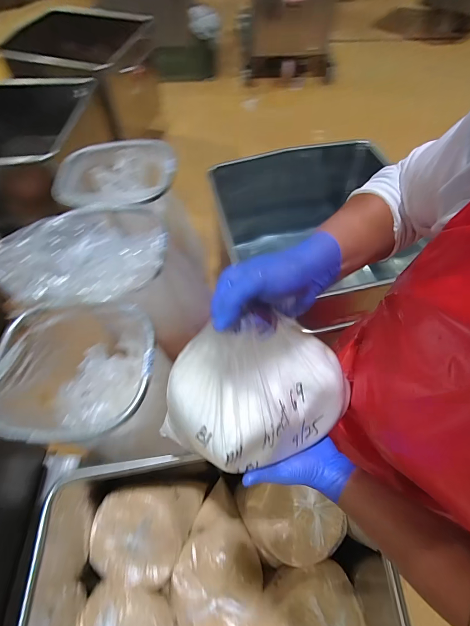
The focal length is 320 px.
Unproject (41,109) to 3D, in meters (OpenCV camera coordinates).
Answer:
(-0.931, -0.982, 1.557)

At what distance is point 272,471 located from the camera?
17.13 inches

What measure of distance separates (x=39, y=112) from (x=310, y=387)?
74.41 inches

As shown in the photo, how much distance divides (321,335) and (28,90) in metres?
1.702

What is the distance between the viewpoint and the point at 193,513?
88.5 centimetres

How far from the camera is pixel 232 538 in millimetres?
822

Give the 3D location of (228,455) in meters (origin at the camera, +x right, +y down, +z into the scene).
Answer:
(-0.007, 0.161, 0.367)

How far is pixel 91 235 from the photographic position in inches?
33.73

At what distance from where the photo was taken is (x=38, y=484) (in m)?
1.126

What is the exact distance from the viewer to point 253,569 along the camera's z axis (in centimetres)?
78.9

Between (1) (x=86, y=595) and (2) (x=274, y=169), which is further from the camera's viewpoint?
(2) (x=274, y=169)

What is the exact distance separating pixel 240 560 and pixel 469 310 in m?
0.835

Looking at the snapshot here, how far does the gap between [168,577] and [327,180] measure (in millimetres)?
1455

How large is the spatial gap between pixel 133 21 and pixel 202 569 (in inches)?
101.32

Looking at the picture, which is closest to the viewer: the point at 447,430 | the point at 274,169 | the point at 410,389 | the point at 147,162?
the point at 447,430

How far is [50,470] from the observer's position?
3.834 feet

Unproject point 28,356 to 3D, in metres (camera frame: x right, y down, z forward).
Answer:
(-0.456, 0.095, 0.715)

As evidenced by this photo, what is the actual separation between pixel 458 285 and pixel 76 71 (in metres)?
1.920

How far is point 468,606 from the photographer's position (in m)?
0.318

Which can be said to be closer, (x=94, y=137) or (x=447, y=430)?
(x=447, y=430)

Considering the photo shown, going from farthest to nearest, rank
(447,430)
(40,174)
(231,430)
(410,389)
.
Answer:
1. (40,174)
2. (231,430)
3. (410,389)
4. (447,430)

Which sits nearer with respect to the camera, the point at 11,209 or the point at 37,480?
the point at 37,480

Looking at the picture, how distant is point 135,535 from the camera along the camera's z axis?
0.788 m
